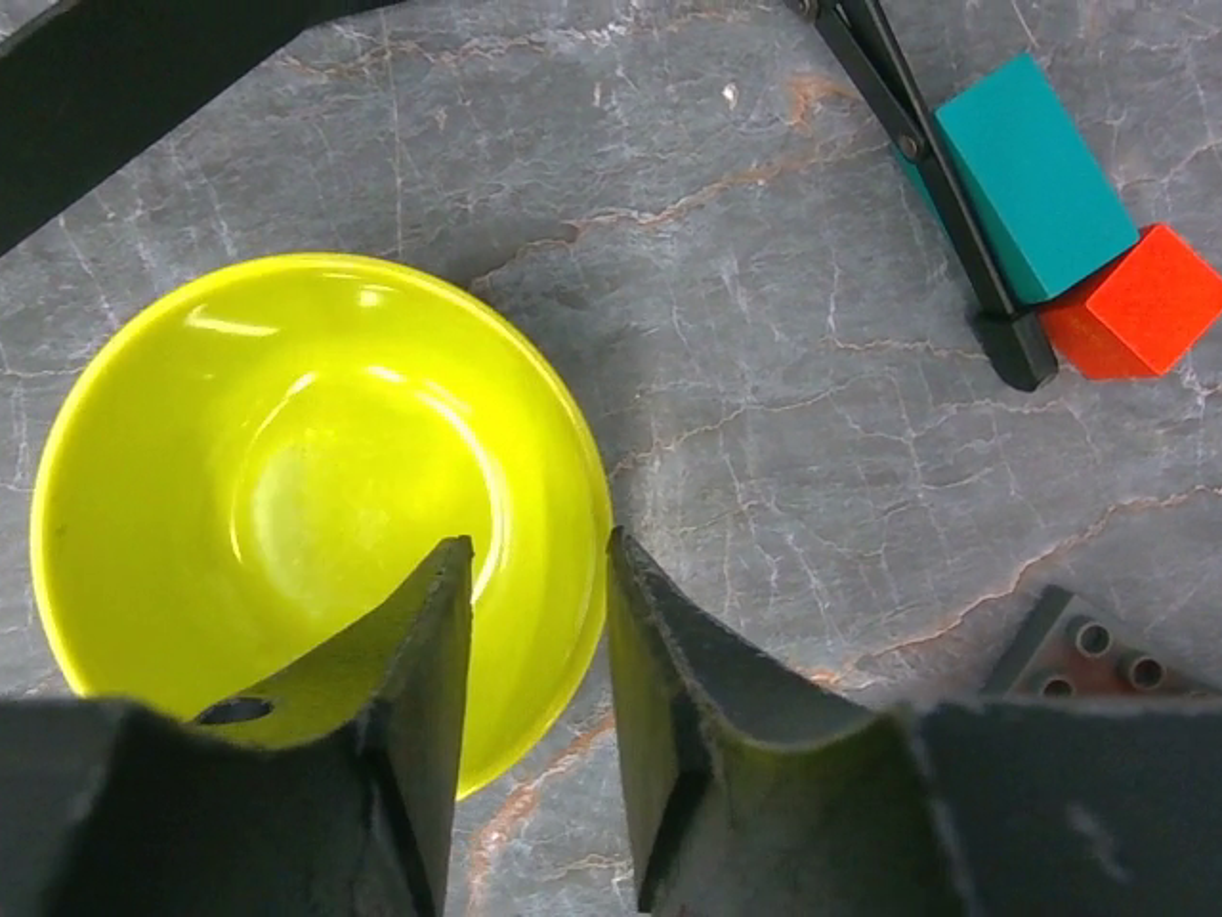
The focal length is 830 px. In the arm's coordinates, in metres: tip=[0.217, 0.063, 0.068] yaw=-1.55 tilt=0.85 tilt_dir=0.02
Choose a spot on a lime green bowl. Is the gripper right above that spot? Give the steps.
Lime green bowl: pixel (317, 419)
Going straight down, the gripper lands at: (541, 532)
Offset right in the image ≈ -0.053 m
Offset up in the image ≈ 0.026 m
Image right, in the arm's axes = (cos(yaw), sin(yaw)) = (cos(-1.55), sin(-1.55)) = (0.021, -1.000)
Image up, in the arm's axes = (-sin(yaw), cos(yaw)) = (1.000, 0.021)
Move = offset right · image right + offset up · image up = -0.053 · (0.021, -1.000) + 0.026 · (1.000, 0.021) = (0.025, 0.054) m
New position = tip + move = (0.217, 0.063) + (0.025, 0.054) = (0.242, 0.117) m
Length of the move = √(0.025² + 0.054²) = 0.060 m
Lined up (within 0.02 m)? 0.060 ≥ 0.02, so no
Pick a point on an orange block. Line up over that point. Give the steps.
Orange block: pixel (1144, 306)
Going straight down, the gripper lands at: (541, 532)
Offset right in the image ≈ 0.135 m
Offset up in the image ≈ 0.050 m
Image right, in the arm's axes = (cos(yaw), sin(yaw)) = (cos(-1.55), sin(-1.55)) = (0.021, -1.000)
Image up, in the arm's axes = (-sin(yaw), cos(yaw)) = (1.000, 0.021)
Move = offset right · image right + offset up · image up = 0.135 · (0.021, -1.000) + 0.050 · (1.000, 0.021) = (0.053, -0.134) m
New position = tip + move = (0.217, 0.063) + (0.053, -0.134) = (0.270, -0.071) m
Length of the move = √(0.053² + (-0.134)²) = 0.144 m
Lined up to begin with (within 0.02 m)? 0.144 ≥ 0.02, so no
